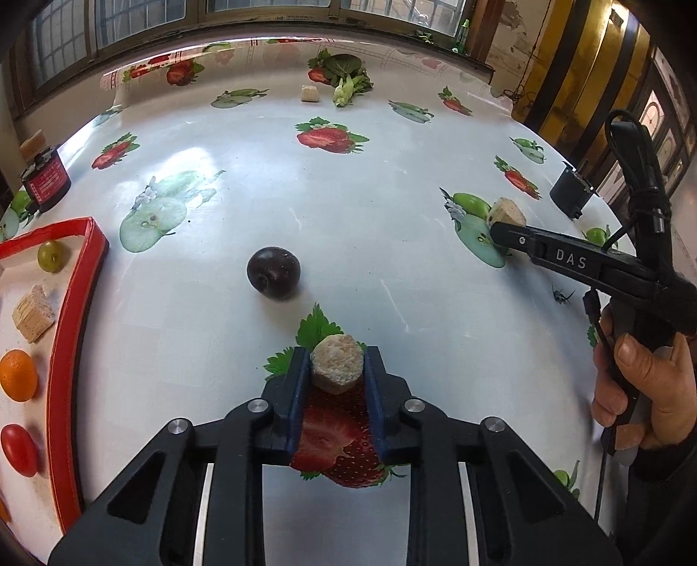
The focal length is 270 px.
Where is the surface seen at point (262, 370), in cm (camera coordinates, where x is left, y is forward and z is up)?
(3.5, 12.2, -4.1)

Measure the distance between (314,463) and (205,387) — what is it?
6.3cm

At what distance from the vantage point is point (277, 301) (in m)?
0.143

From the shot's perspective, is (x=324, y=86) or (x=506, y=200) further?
(x=324, y=86)

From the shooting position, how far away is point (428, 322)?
149 mm

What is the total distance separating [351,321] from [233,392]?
71 millimetres

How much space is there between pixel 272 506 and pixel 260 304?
0.104 metres

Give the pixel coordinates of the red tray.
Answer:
(65, 327)

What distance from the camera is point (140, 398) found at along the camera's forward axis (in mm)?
102

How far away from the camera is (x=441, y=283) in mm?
166

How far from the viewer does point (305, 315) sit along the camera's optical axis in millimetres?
141

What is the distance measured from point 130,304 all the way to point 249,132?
211 mm

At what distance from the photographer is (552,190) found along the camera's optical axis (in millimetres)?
287

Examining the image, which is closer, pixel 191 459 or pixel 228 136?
pixel 191 459

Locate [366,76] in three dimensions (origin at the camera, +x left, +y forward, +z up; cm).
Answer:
(-5.4, 35.7, 35.9)

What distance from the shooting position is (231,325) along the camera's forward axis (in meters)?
0.132

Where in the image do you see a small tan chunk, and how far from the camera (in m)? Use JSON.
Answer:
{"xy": [336, 364], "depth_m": 0.112}

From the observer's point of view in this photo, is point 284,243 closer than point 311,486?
No

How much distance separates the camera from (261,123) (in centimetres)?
25.7
